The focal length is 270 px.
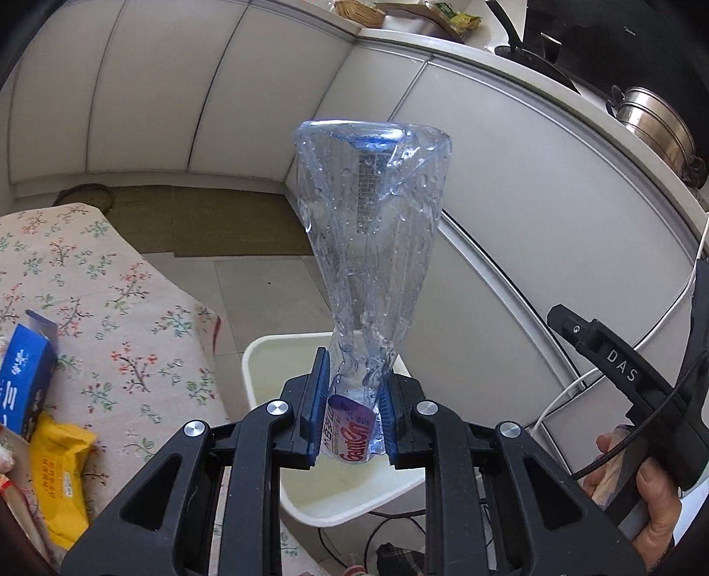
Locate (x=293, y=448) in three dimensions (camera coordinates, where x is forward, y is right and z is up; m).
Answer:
(0.063, -0.016, -0.042)

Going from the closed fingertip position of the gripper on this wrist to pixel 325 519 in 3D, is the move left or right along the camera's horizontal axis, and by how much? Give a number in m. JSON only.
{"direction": "left", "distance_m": 0.026}

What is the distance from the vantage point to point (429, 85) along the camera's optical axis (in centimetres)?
49.3

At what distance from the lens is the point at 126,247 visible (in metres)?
0.27

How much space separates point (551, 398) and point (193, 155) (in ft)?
3.78

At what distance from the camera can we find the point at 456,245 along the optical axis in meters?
0.49

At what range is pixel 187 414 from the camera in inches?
7.76

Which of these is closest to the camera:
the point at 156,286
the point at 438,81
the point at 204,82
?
the point at 156,286

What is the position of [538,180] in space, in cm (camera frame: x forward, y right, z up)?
(36.1, 31.2, 18.5)

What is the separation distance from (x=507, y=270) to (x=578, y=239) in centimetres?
14.3

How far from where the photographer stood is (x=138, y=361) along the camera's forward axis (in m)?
0.20

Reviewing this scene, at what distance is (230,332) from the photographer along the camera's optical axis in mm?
565

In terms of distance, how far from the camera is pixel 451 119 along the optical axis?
0.47 meters

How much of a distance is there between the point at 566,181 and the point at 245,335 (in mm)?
707

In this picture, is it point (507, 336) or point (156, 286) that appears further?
point (507, 336)

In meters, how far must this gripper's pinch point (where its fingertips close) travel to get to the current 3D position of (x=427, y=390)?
0.50

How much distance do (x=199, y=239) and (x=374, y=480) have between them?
2.441ft

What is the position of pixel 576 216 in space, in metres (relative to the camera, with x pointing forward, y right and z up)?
(0.318, 0.354, 0.118)

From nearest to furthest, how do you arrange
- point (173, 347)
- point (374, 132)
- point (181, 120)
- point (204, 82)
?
point (374, 132), point (173, 347), point (204, 82), point (181, 120)

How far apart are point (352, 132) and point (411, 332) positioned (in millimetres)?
560

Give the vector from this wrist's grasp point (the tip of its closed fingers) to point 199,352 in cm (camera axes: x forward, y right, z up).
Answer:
(12.2, -16.5, -3.2)

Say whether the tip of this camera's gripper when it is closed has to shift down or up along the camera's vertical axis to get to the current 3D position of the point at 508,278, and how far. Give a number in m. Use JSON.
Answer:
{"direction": "up", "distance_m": 0.054}

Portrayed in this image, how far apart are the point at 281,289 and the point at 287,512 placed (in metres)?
0.61

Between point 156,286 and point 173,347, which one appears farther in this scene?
point 156,286

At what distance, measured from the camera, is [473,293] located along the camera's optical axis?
0.47 meters

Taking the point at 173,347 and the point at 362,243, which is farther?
the point at 173,347

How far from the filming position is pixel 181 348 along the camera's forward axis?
23.7 centimetres
